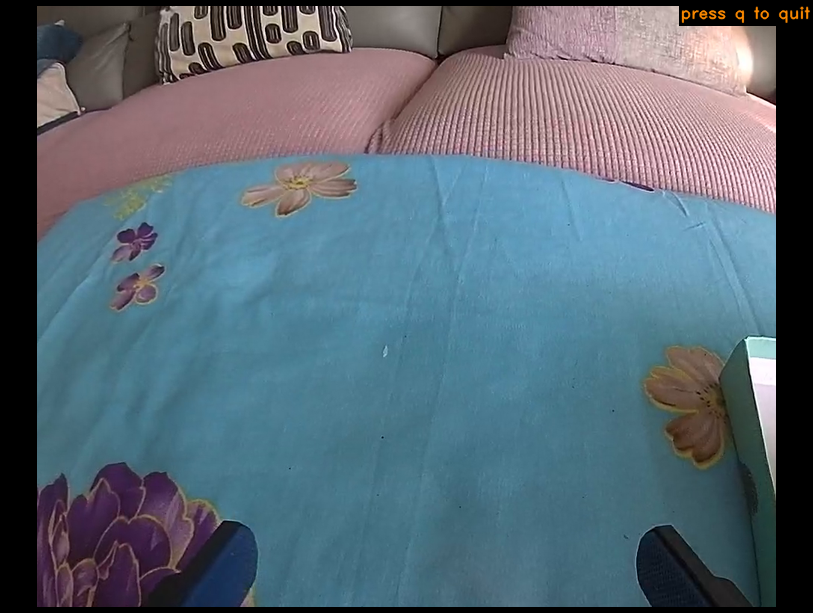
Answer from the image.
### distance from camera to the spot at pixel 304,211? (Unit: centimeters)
31.4

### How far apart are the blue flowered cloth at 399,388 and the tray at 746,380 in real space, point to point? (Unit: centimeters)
15.7

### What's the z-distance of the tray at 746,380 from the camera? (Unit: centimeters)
15.8

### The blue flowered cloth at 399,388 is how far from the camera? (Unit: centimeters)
20.2

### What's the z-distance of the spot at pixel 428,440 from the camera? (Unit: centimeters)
18.2

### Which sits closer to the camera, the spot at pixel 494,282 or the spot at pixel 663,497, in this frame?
spot at pixel 663,497

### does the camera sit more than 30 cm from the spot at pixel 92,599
No

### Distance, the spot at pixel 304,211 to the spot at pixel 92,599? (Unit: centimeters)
26.6

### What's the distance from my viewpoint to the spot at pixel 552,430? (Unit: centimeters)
18.1

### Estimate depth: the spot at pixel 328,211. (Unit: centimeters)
31.1

